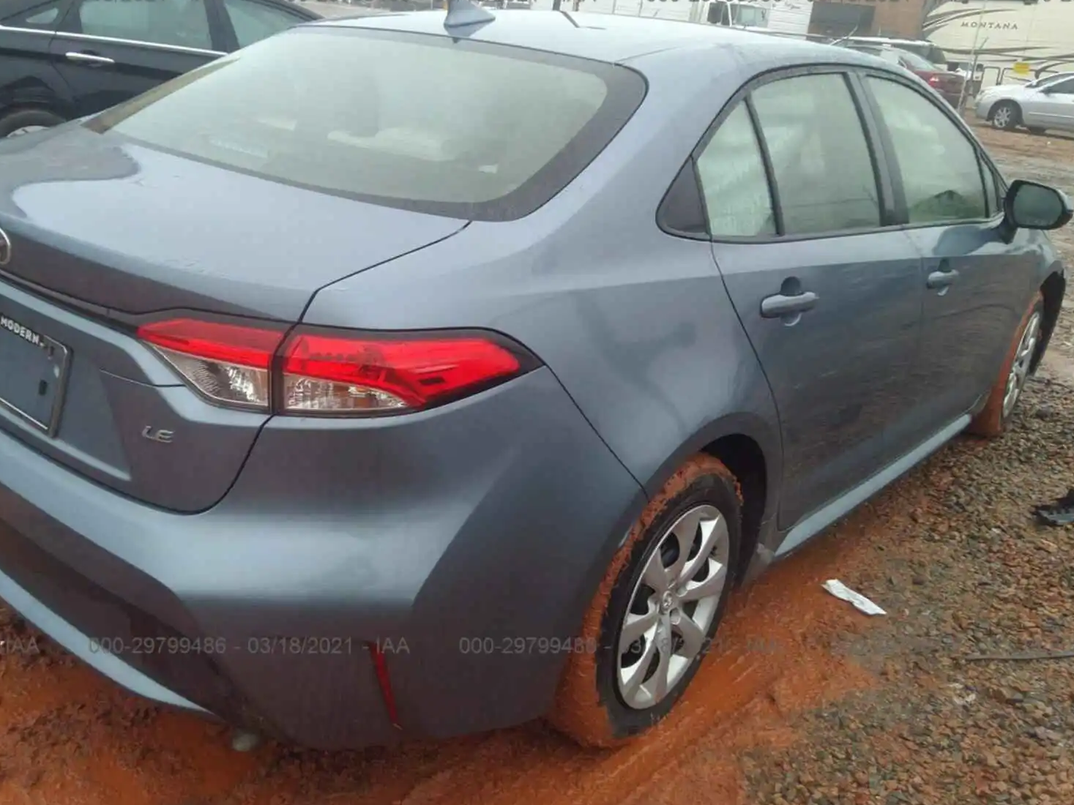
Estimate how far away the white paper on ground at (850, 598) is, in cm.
327.5
